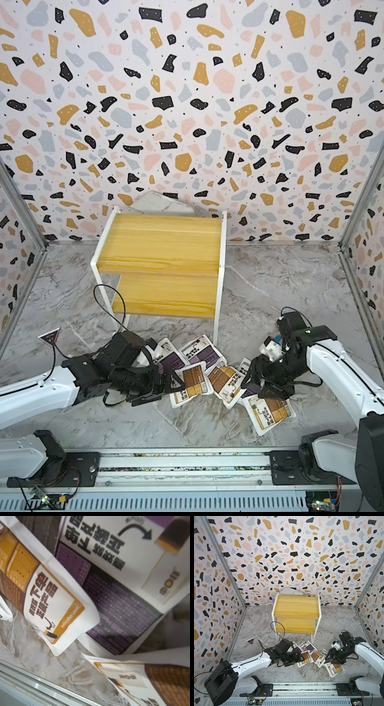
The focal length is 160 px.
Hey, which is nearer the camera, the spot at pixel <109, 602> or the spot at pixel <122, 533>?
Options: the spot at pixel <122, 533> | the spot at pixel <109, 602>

the spot at pixel <122, 533>

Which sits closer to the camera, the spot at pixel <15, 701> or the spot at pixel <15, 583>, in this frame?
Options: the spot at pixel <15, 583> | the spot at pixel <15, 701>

the spot at pixel <15, 583>

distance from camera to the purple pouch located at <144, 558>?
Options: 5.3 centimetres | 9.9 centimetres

9.9 centimetres

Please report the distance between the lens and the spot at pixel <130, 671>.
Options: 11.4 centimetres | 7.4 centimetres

11.4 centimetres

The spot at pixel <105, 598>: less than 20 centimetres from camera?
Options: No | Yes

Yes

